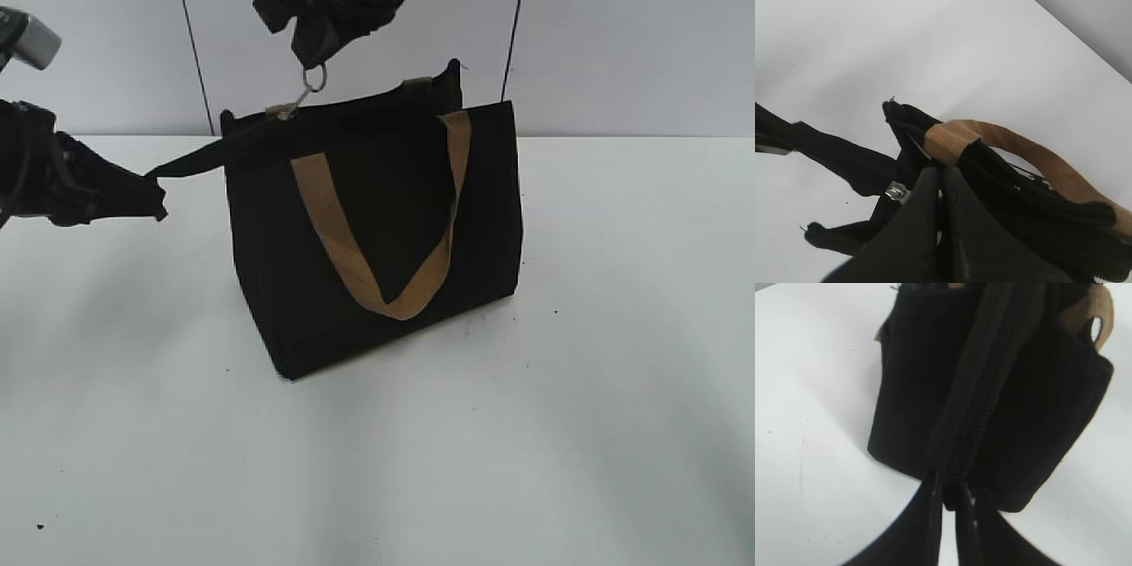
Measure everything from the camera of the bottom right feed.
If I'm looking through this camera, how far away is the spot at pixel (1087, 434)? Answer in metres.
About 0.32 m from the camera.

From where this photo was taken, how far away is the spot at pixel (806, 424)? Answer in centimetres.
Estimated at 29 cm.

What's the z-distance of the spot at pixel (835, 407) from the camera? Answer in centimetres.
The spot at pixel (835, 407) sits about 30 cm away.

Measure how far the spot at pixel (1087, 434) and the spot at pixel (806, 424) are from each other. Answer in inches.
~12 in

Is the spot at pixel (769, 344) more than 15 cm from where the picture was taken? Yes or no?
Yes.

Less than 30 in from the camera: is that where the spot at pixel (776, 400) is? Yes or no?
Yes.

